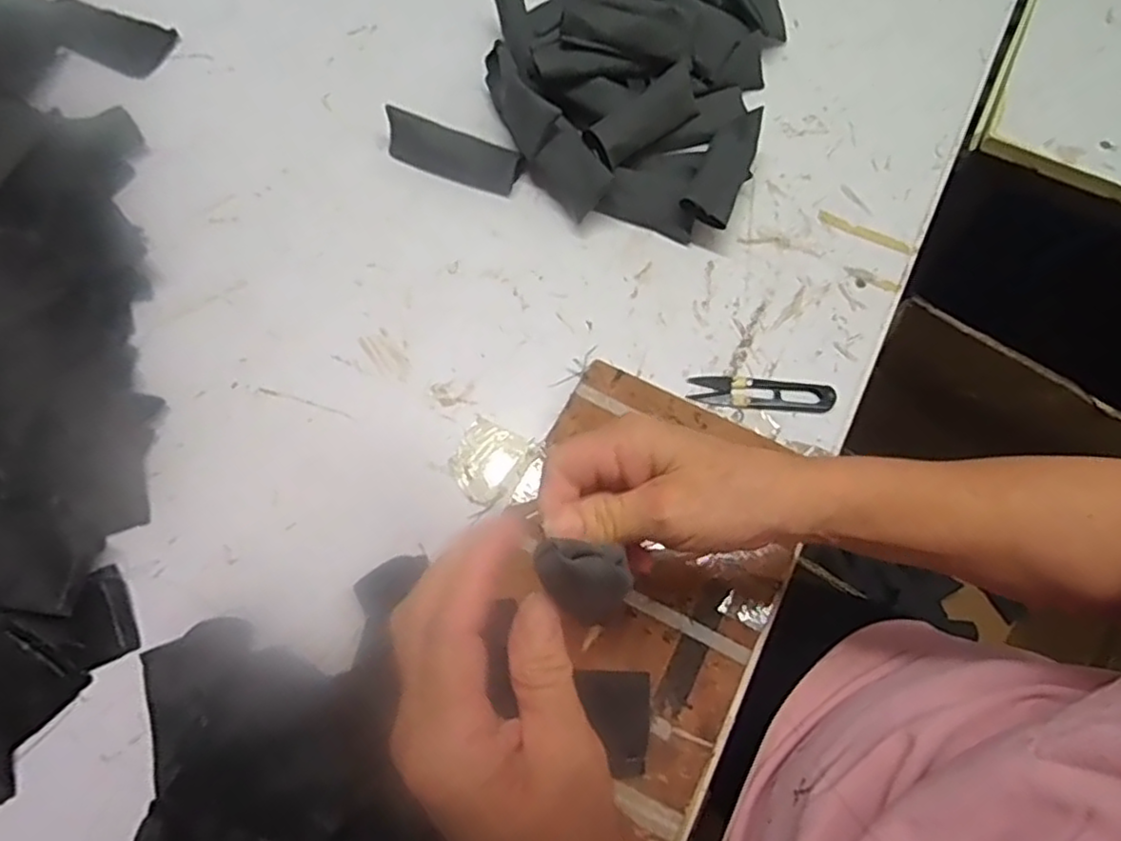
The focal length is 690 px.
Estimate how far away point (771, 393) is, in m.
0.481
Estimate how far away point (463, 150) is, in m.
0.524
